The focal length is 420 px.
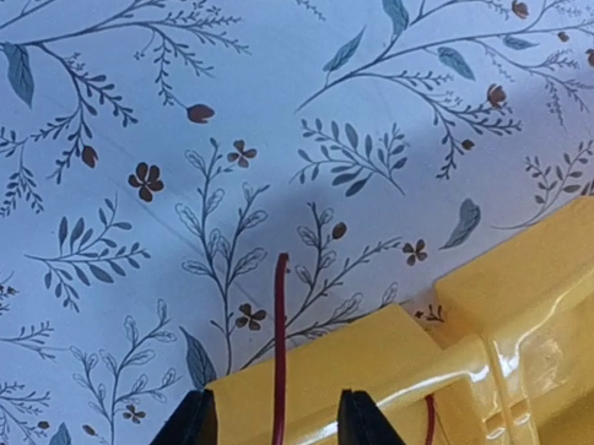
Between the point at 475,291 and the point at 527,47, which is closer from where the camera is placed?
the point at 475,291

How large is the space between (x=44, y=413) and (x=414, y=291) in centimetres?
21.5

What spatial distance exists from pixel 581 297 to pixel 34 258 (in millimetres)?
237

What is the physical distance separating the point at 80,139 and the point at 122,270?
0.216 ft

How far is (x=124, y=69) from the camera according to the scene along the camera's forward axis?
17.4 cm

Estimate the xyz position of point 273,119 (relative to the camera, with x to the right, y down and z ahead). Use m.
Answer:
(-0.010, -0.046, 0.181)

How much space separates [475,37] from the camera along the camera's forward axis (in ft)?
0.596

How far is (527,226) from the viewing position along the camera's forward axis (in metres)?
0.196

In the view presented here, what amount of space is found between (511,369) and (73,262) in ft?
0.630

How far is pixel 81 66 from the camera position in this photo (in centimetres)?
17.2

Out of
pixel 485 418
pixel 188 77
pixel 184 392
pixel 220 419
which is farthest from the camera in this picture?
pixel 184 392

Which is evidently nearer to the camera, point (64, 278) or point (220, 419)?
point (220, 419)

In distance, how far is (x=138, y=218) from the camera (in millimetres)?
184

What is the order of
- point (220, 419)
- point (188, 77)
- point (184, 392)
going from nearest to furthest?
1. point (220, 419)
2. point (188, 77)
3. point (184, 392)

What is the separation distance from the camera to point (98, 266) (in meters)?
0.185

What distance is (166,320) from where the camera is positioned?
0.626 ft

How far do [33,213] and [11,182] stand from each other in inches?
0.83

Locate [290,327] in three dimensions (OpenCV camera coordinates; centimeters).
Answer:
(-0.3, 5.0, 19.5)

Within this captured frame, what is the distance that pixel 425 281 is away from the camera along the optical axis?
19.6cm

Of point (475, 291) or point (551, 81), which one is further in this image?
point (551, 81)

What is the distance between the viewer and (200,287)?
0.622 ft

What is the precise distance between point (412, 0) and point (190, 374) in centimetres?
21.4

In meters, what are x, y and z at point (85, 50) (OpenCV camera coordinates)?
(-0.101, -0.082, 0.171)
